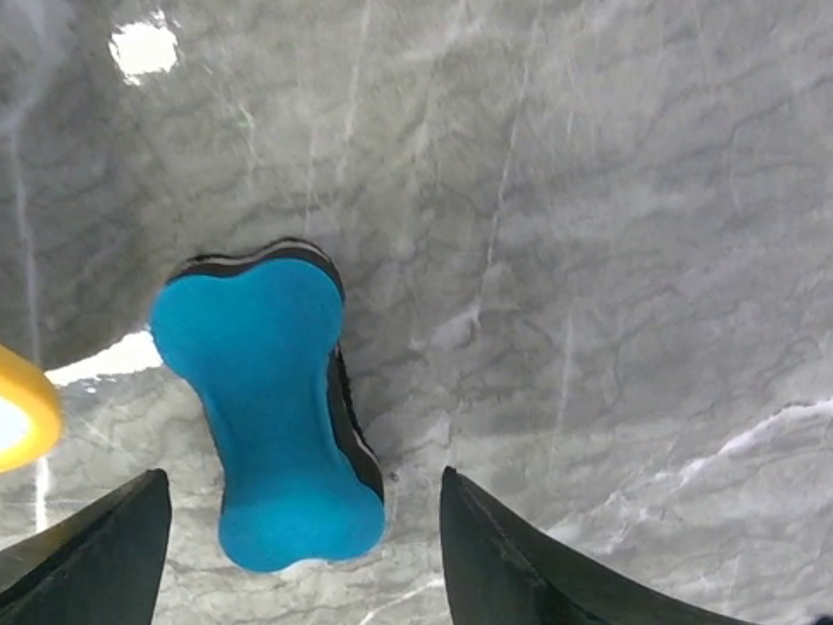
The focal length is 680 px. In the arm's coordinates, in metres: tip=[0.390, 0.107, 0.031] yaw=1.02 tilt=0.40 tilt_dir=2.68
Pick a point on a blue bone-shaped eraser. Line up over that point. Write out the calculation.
Blue bone-shaped eraser: pixel (267, 407)
Going straight down, the gripper lands at: (301, 486)
Error right in the picture: about -0.007 m
Error up in the picture: about 0.021 m
Picture right, in the arm's axes = (cos(yaw), sin(yaw)) = (cos(1.02), sin(1.02)) = (0.523, 0.852)
Picture up, in the arm's axes = (-sin(yaw), cos(yaw)) = (-0.852, 0.523)
Move = error right * picture right + error up * picture up = -0.007 * (0.523, 0.852) + 0.021 * (-0.852, 0.523) = (-0.022, 0.005) m
Target = tip + move = (0.390, 0.107) + (-0.022, 0.005) = (0.368, 0.112) m
Length of the move = sqrt((-0.022)^2 + 0.005^2) = 0.023 m
Already lined up (within 0.02 m)? 0.023 >= 0.02, so no
